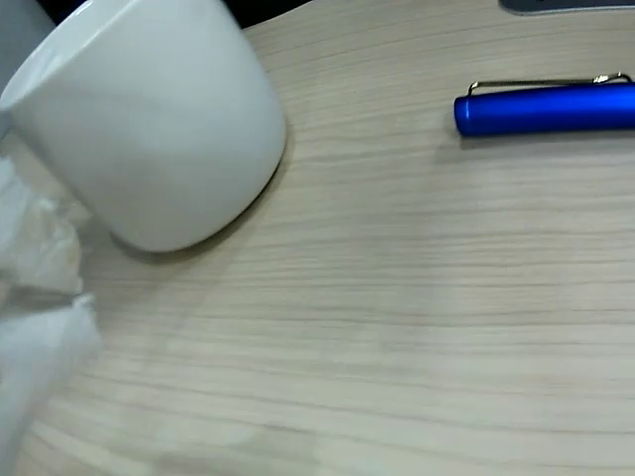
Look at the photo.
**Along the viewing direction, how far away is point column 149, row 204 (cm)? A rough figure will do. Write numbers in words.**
seventeen centimetres

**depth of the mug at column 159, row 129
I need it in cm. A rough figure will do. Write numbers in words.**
fifteen centimetres

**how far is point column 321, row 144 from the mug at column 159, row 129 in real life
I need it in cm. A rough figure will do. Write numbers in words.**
six centimetres

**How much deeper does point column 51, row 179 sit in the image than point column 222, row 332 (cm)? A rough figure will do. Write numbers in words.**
fourteen centimetres

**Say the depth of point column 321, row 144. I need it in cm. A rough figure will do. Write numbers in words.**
twenty centimetres

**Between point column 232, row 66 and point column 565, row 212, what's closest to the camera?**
point column 565, row 212

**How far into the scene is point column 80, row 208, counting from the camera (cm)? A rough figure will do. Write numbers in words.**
twenty-six centimetres

